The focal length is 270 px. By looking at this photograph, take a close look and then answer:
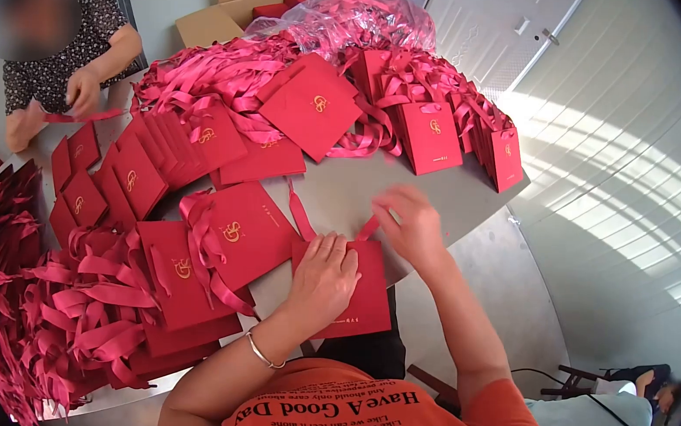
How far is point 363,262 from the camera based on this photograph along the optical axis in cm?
38.6

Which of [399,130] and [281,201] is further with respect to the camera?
[399,130]

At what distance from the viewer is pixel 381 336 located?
0.545 m

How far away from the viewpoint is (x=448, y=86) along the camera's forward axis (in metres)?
0.550

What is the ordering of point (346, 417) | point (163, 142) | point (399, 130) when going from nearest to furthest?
point (346, 417)
point (163, 142)
point (399, 130)

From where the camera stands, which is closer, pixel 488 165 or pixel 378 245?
pixel 378 245

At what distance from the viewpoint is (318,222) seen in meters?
0.455

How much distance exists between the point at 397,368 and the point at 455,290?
1.023ft

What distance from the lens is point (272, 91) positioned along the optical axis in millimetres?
432

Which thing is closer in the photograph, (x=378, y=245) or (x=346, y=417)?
(x=346, y=417)

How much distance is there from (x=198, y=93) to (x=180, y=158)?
16.2 cm

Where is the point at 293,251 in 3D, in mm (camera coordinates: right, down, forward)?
(-65, 55, 368)

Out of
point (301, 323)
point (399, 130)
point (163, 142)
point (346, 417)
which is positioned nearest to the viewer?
point (346, 417)

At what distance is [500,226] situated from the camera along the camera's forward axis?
1.576 m

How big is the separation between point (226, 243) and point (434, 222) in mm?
272

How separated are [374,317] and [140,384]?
326 millimetres

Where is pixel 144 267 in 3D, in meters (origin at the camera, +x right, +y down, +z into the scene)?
(-0.216, 0.059, 0.232)

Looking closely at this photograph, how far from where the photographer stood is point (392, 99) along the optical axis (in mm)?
490

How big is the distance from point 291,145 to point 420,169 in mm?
246

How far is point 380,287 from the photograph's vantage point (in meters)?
0.381

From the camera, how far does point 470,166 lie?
56.4 centimetres

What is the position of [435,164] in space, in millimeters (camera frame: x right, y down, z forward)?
(191, -98, 507)

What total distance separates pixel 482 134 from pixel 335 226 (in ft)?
1.324
